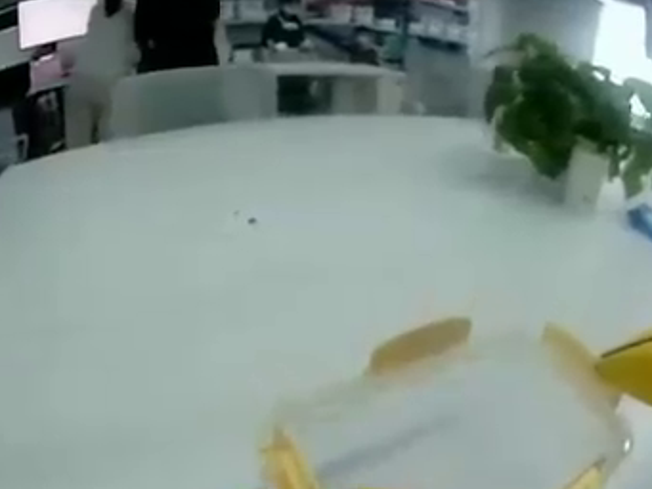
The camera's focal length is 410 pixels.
the point at (249, 8) depth (from camera) (m) = 4.11
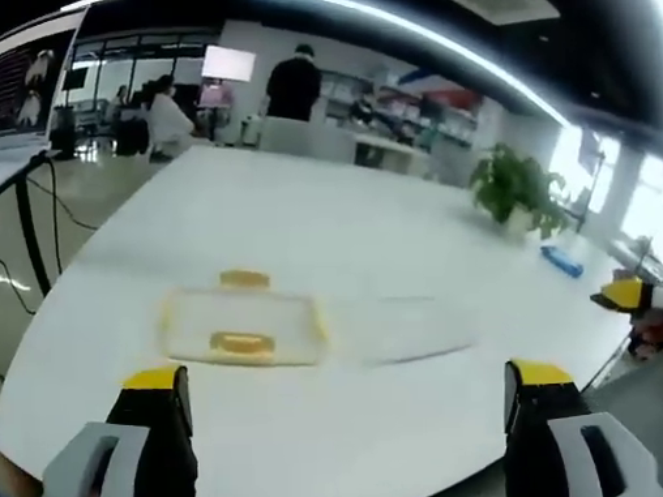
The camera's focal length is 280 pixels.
the point at (325, 158) depth (from camera) (m) = 1.21
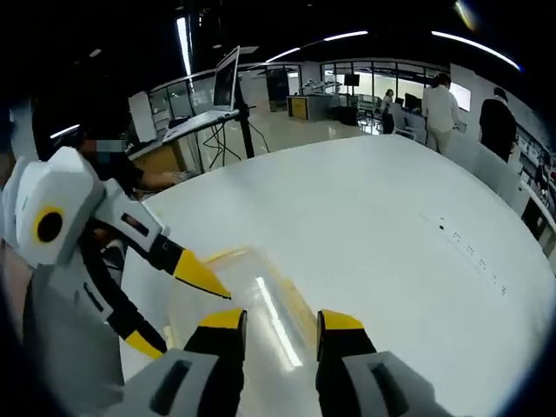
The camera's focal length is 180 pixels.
the point at (128, 224) depth (from camera) (m) = 0.09
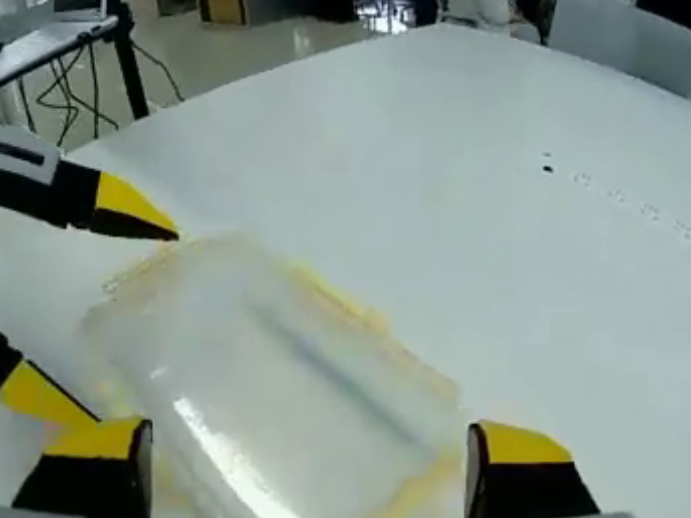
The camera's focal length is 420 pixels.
the point at (161, 57) depth (from camera) (m) = 3.20
